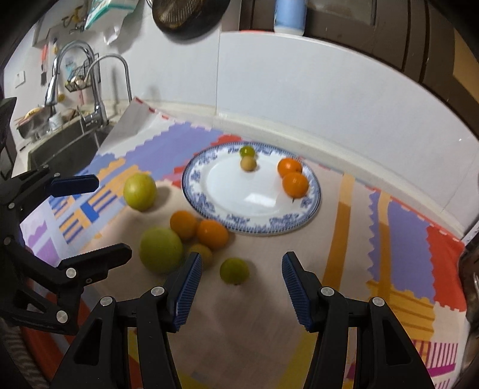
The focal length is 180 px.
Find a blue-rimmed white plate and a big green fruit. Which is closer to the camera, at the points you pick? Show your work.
Blue-rimmed white plate: pixel (302, 221), depth ≈ 22.9 cm
Big green fruit: pixel (160, 250), depth ≈ 15.8 cm
Comparison: 15.8 < 22.9
Answer: big green fruit
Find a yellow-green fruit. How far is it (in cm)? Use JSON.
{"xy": [139, 191], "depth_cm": 21.0}
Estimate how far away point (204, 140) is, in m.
0.381
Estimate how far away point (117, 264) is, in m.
0.098
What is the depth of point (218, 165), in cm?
31.6
